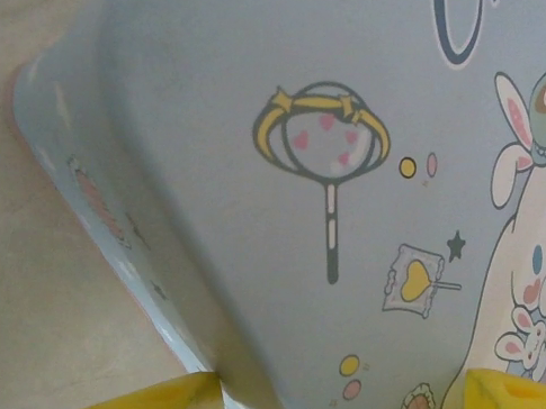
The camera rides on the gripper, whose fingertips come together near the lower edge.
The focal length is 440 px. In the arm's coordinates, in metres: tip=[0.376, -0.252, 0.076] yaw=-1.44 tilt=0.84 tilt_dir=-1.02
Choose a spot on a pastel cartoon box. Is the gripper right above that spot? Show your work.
Pastel cartoon box: at (357, 174)
Going straight down, the gripper lands at: (340, 394)
Offset right in the picture ≈ -0.012 m (measured parallel to the ground, though from here the point appears right of the landing spot)
Offset up in the picture ≈ 0.047 m
Picture right, in the arm's axes = (cos(yaw), sin(yaw)) = (cos(-1.44), sin(-1.44)) = (0.130, -0.991)
Picture up, in the arm's axes = (-sin(yaw), cos(yaw)) = (0.991, 0.130)
Move = offset right · picture right + offset up · picture up = -0.012 · (0.130, -0.991) + 0.047 · (0.991, 0.130) = (0.045, 0.018) m
Target = tip + move = (0.376, -0.252) + (0.045, 0.018) = (0.421, -0.234) m
Distance to move = √(0.045² + 0.018²) = 0.048 m
Lined up (within 0.02 m)? 0.048 ≥ 0.02, so no
